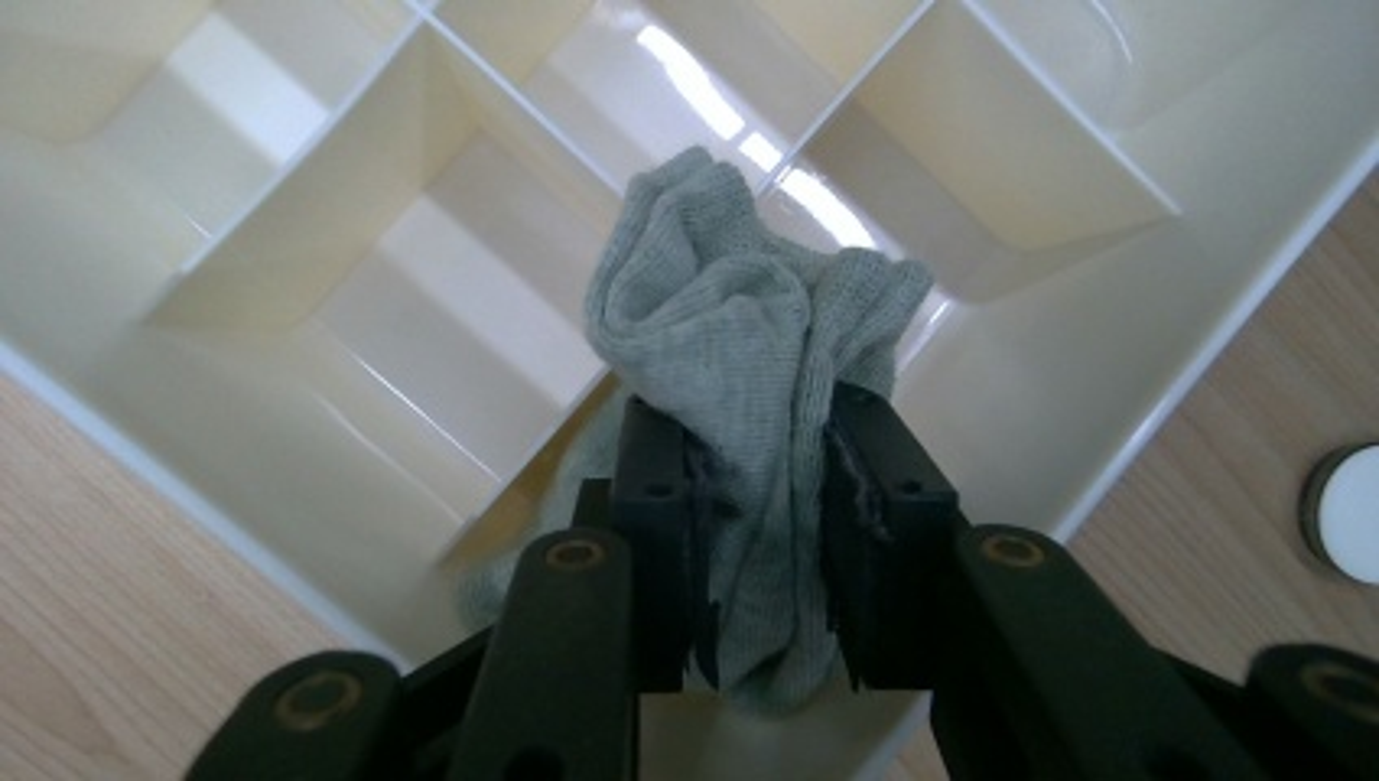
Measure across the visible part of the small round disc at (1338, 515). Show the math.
Real size: about 3.0 cm
Opposite edges: (1338, 450), (1338, 571)
Apparent size = 571 - 450 = 121 px
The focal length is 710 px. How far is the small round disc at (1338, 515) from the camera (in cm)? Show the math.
Distance from the camera = focal length * real size / apparent size = 710 * 3.0 / 121 = 17.6 cm
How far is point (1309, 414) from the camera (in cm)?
18.0
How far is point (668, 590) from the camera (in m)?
0.07
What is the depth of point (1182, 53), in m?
0.16
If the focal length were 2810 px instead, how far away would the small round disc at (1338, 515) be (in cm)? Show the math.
Distance from the camera = focal length * real size / apparent size = 2810 * 3.0 / 121 = 69.7 cm
